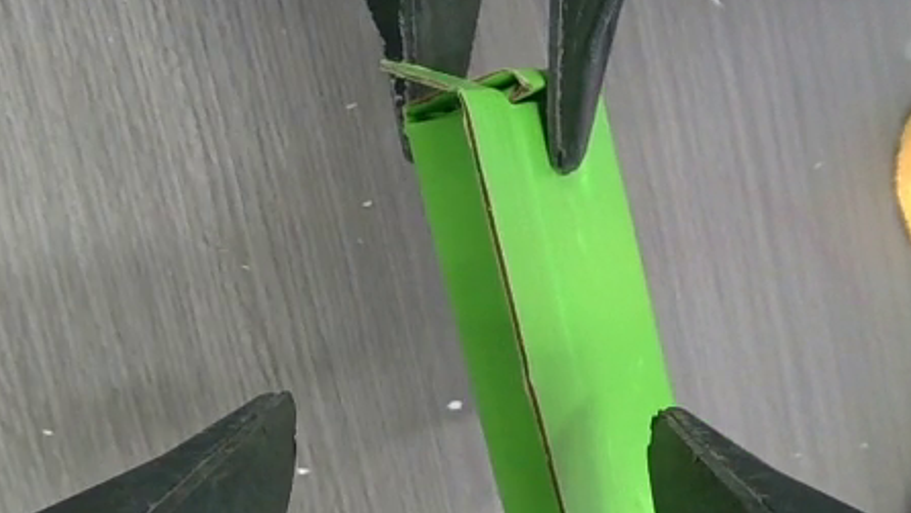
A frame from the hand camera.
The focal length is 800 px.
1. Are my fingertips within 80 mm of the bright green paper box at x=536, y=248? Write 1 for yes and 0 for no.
1
